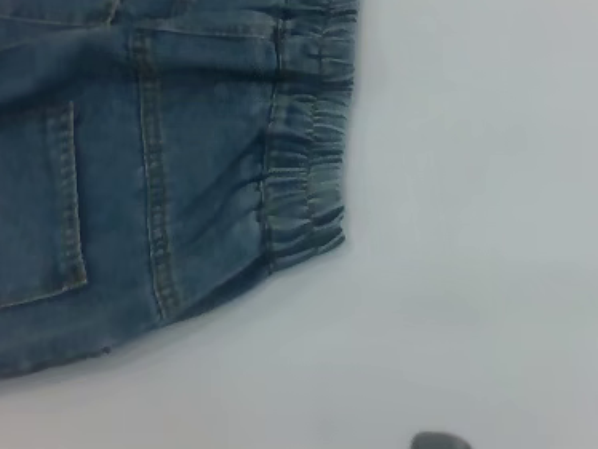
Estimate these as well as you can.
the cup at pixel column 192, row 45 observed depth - Cup not found
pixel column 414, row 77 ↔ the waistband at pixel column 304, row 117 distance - 3 inches
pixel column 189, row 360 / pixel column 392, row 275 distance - 4 inches
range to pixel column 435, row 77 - 22 inches
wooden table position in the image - Not in this picture
